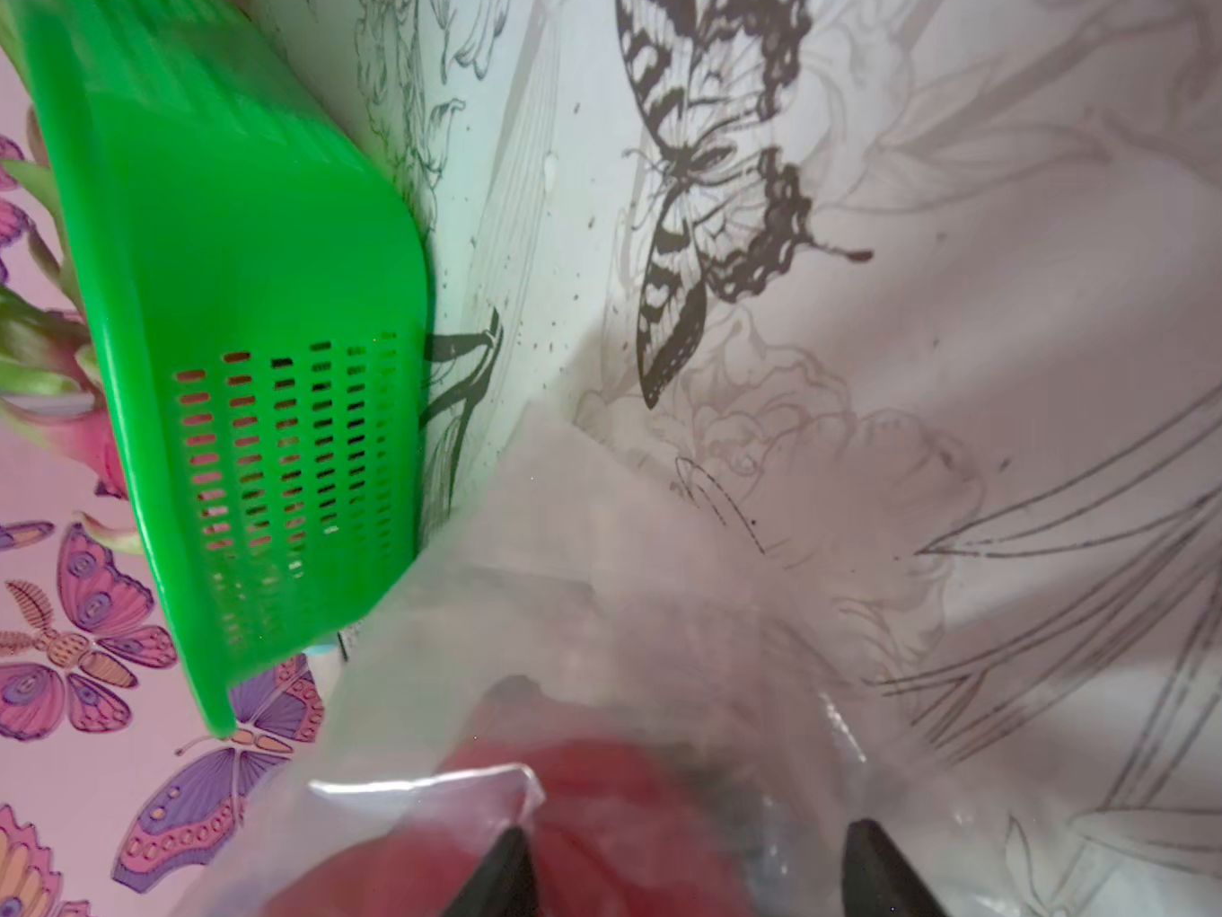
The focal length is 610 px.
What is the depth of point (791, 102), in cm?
10.7
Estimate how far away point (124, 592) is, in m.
0.679
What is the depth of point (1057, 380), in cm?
8.5
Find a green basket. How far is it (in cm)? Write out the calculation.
Pixel: (245, 243)
Edge pixels: (102, 367), (427, 285)
Span in pixels = sqrt((427 - 102)**2 + (367 - 285)**2) = 335 px
Real span ~ 10.0 cm
Depth = focal length * real span / span in pixels = 610 * 10.0 / 335 = 18.2 cm
